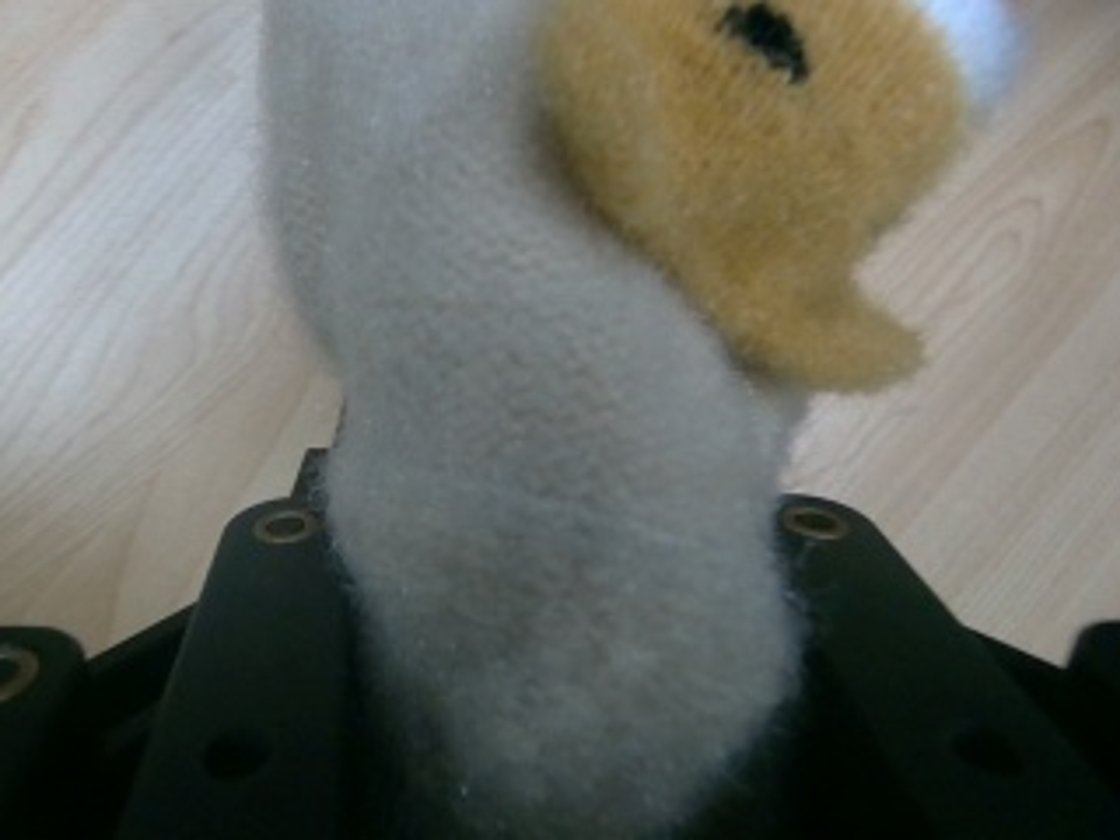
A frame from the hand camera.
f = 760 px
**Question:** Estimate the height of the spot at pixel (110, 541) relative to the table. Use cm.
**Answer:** 0.0

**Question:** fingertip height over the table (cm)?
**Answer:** 10.8

